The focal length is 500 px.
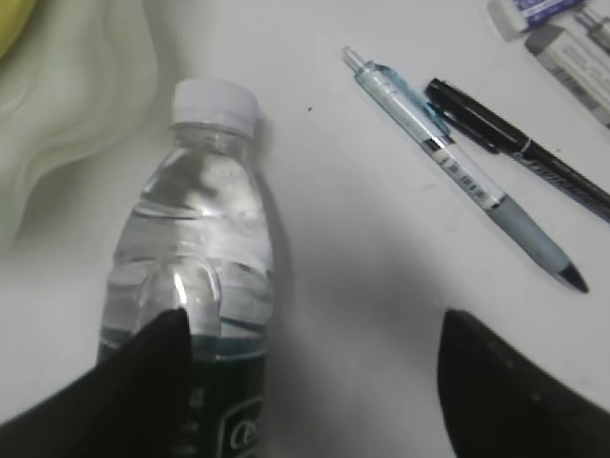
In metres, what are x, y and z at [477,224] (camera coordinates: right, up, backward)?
(0.077, 0.002, -0.225)

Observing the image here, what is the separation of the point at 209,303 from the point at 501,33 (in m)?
0.179

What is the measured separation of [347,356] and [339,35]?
14.2 centimetres

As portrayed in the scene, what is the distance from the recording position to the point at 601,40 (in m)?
0.231

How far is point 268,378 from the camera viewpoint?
21.4 centimetres

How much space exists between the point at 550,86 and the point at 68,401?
0.233 m

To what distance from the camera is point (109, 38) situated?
192mm

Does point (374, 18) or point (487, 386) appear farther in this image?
point (374, 18)

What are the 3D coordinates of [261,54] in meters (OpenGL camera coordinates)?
(-0.019, 0.078, -0.221)

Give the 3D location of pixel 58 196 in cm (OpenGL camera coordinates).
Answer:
(-10.4, 1.4, -21.1)

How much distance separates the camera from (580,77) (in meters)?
0.230

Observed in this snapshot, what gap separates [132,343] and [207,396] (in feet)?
0.224

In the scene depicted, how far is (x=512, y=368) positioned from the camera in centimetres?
9.1

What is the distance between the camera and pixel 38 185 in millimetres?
211

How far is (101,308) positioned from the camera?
210mm

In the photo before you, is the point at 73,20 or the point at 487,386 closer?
the point at 487,386

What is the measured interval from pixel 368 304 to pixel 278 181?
0.067 meters

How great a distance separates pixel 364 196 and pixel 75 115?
4.99 inches

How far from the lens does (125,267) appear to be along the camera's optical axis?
17.4cm

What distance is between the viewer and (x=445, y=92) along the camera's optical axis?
21.7cm

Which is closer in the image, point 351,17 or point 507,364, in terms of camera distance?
point 507,364
